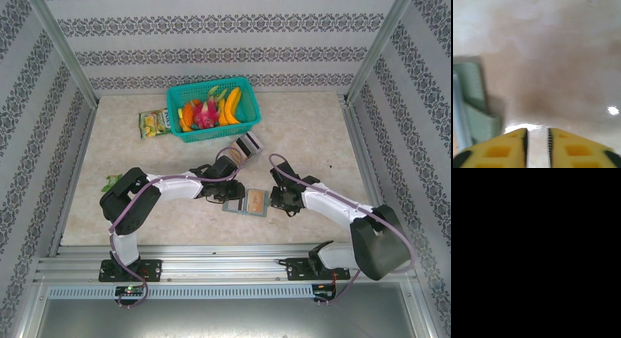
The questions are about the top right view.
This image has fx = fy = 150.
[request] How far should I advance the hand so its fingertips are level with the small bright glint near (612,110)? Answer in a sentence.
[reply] Ignoring sideways offset, the small bright glint near (612,110) is ahead of the fingertips along the gripper's axis by 0.013 metres.
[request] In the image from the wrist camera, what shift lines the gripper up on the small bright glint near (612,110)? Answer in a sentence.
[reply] In the plane perpendicular to the gripper's axis, the tool must move to align with the small bright glint near (612,110) by 0.051 metres right and 0.009 metres up.
